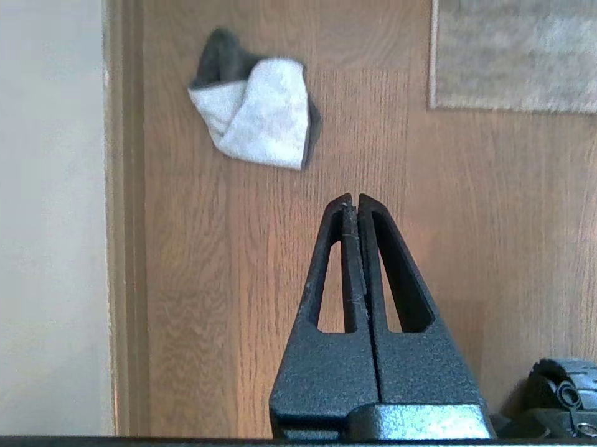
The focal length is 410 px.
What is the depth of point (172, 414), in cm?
60.1
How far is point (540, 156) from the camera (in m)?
0.569
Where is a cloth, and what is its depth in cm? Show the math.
Position in the image: (249, 95)
Endpoints: (193, 79), (318, 128)
Size in the image = sqrt((318 - 193)**2 + (128 - 79)**2) = 134 px
True size ~ 17.7 cm
Distance = focal length * true size / size in the image = 410 * 17.7 / 134 = 54.2 cm
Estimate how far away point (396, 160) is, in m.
0.570
